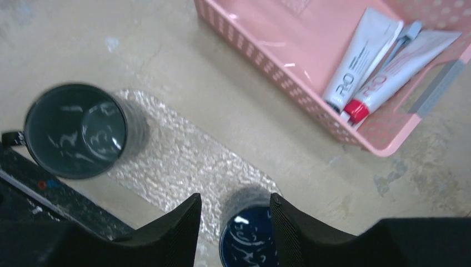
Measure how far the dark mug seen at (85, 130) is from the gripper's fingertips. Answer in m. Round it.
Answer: About 0.24 meters.
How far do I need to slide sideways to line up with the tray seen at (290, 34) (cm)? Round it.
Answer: Right: 7 centimeters.
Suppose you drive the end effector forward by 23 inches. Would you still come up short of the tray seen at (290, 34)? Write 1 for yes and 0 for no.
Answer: 0
